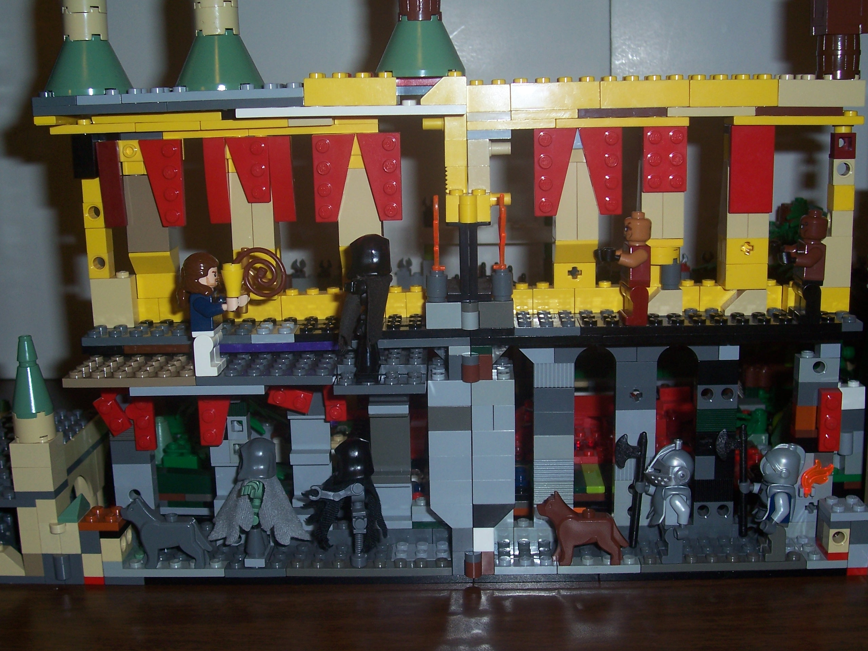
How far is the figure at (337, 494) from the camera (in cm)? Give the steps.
Endpoints: (340, 443), (362, 553)
Actual size ≈ 4.3 cm
Apparent size = √((362 − 340)² + (553 − 443)²) = 112 px
Focal length ≈ 1050 px
Depth = focal length × actual size / apparent size = 1050 × 4.3 / 112 = 40.3 cm
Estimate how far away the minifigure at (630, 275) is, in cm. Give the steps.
Endpoints: (632, 211), (629, 325)
Actual size ≈ 4.2 cm
Apparent size = √((632 − 629)² + (325 − 211)²) = 114 px
Depth = focal length × actual size / apparent size = 1050 × 4.2 / 114 = 38.7 cm
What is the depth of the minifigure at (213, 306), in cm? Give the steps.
Endpoints: (194, 253), (222, 371)
Actual size ≈ 4.3 cm
Apparent size = √((222 − 194)² + (371 − 253)²) = 121 px
Depth = focal length × actual size / apparent size = 1050 × 4.3 / 121 = 37.3 cm
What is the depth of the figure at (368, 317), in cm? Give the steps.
Endpoints: (378, 234), (360, 382)
Actual size ≈ 5.2 cm
Apparent size = √((378 − 360)² + (382 − 234)²) = 149 px
Depth = focal length × actual size / apparent size = 1050 × 5.2 / 149 = 36.6 cm
